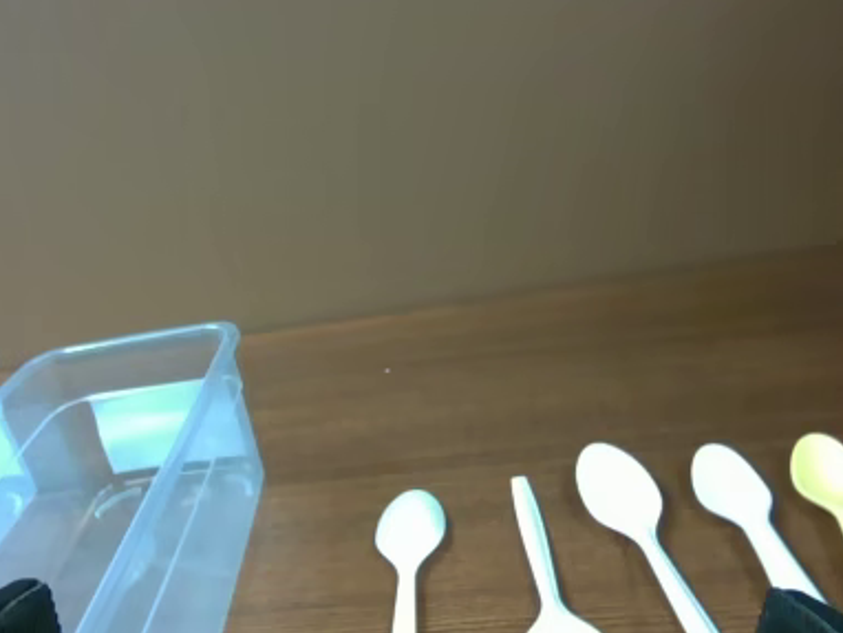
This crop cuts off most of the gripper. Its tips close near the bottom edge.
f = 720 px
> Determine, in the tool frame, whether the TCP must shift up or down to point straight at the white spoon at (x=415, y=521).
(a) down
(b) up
a
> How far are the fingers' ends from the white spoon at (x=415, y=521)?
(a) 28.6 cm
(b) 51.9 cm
a
